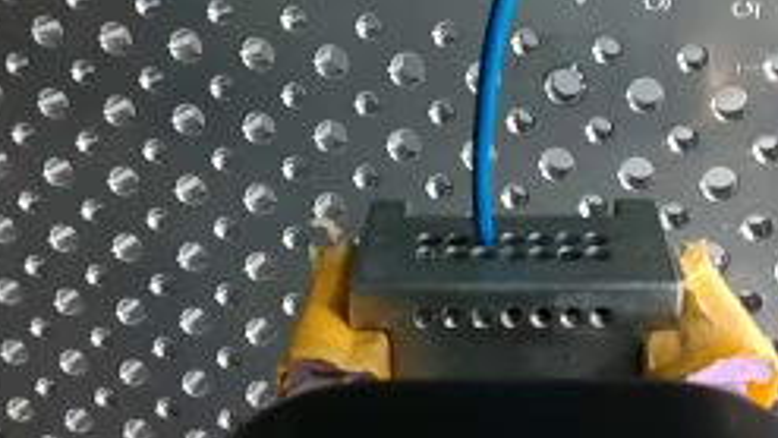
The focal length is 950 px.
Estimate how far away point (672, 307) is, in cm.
11.6
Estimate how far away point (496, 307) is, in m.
0.117
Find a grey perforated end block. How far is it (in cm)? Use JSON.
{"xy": [540, 304], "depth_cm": 11.6}
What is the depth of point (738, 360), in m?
0.110
